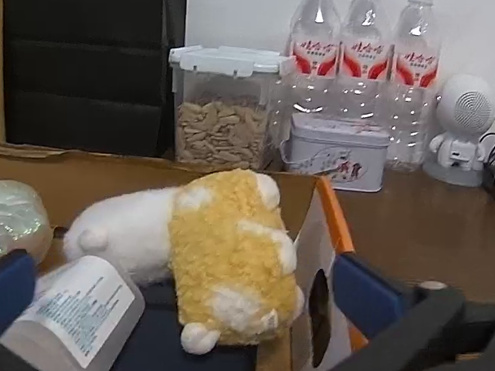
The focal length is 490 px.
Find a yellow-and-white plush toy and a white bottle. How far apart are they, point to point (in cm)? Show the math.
Yellow-and-white plush toy: at (233, 254), depth ≈ 19.6 cm
White bottle: at (417, 43), depth ≈ 51.6 cm
Gap in the image plane ≈ 30.0 cm
Depth gap = 51.6 - 19.6 = 32.0 cm
Total distance = sqrt(gap in the image plane^2 + depth gap^2) = sqrt(30.0^2 + 32.0^2) = 43.9 cm
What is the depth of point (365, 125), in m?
0.499
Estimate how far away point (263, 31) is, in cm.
59.2
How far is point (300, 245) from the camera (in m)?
0.311
